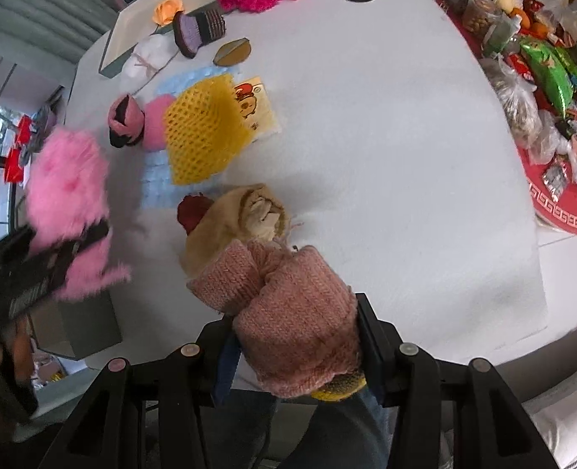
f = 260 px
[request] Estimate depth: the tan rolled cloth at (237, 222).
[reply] 22.7 cm
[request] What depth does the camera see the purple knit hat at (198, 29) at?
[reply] 25.1 cm
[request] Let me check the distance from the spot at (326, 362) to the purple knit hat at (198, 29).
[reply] 38.9 cm
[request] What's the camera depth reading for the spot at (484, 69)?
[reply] 20.2 cm
